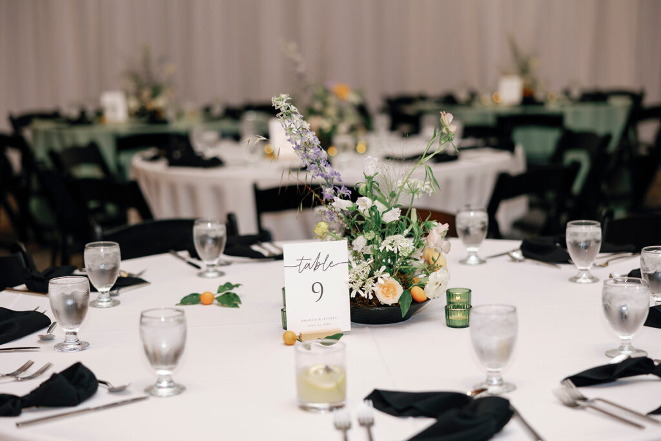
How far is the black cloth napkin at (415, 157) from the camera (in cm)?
383.2
